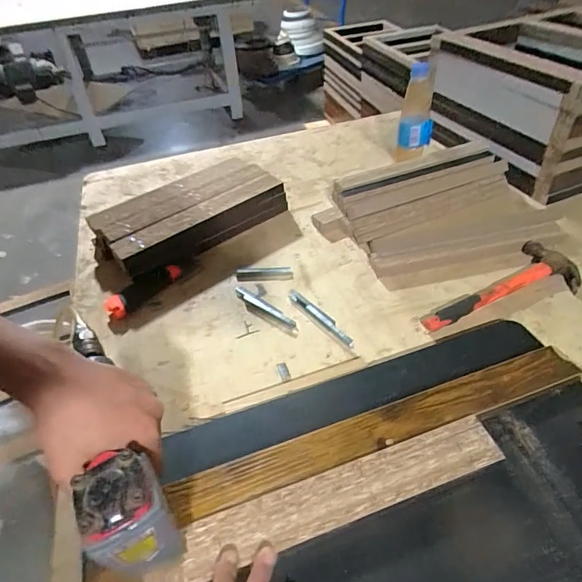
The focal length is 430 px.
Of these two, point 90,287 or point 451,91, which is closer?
point 90,287

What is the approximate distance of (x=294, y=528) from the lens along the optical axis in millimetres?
381

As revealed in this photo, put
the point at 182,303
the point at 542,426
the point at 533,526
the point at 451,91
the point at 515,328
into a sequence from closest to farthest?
the point at 533,526 < the point at 542,426 < the point at 515,328 < the point at 182,303 < the point at 451,91

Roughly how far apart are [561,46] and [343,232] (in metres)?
0.740

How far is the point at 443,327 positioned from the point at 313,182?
458 mm

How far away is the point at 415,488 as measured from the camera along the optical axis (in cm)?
40.0

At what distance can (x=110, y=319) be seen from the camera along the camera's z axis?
62.6 centimetres

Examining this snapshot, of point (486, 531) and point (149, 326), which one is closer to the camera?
point (486, 531)

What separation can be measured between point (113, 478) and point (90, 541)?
0.114 ft

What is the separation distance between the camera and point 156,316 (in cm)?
63.5

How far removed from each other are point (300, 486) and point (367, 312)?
0.279m

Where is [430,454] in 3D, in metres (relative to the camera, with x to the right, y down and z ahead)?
(0.137, 0.161, 0.424)

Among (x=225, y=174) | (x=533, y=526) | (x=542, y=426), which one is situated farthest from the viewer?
(x=225, y=174)

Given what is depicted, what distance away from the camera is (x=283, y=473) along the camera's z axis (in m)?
0.422

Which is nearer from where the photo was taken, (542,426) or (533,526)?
(533,526)

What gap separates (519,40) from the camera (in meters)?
1.005

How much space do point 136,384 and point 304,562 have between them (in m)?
0.215

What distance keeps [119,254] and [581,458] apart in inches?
24.95

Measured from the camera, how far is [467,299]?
1.978 feet

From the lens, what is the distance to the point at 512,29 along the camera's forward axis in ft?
3.332

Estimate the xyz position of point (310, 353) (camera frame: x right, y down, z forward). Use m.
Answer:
(0.026, 0.082, 0.568)

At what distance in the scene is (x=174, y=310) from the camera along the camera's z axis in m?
0.641

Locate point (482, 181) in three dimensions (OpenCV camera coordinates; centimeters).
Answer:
(36.2, -20.6, 81.2)
